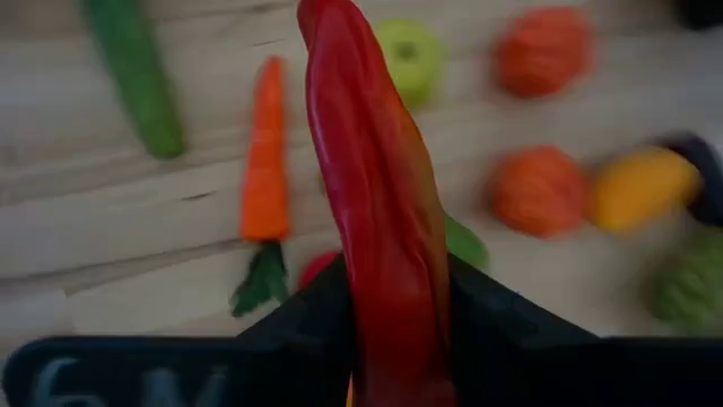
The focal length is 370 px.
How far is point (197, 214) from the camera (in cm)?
28.3
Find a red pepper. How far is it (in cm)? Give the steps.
Position in the image: (375, 164)
Edge pixels: (332, 210), (437, 192)
Span in the image = √((437 - 332)² + (210 - 192)²) = 107 px
Real span ≈ 2.5 cm
Depth = focal length · real span / span in the image = 370 · 2.5 / 107 = 8.6 cm
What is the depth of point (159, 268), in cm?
27.8
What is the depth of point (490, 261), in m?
0.340
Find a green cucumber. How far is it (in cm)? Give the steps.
Position in the image: (116, 22)
Edge pixels: (115, 84), (161, 63)
Span in the image = √((161 - 115)² + (84 - 63)²) = 51 px
Real span ≈ 3.3 cm
Depth = focal length · real span / span in the image = 370 · 3.3 / 51 = 23.9 cm
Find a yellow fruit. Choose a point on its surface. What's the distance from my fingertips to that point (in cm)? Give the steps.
Where the fingertips would meet: at (397, 270), depth ≈ 11.0 cm
Yellow fruit: at (649, 182), depth ≈ 32.3 cm
Ahead = object depth - fingertip depth = 32.3 - 11.0 = 21.3 cm
Right of the fingertips ≈ 24.4 cm
Down from the fingertips ≈ -4.1 cm
Distance = √(ahead² + right² + down²) = √(21.3² + 24.4² + (-4.1)²) = 32.6 cm
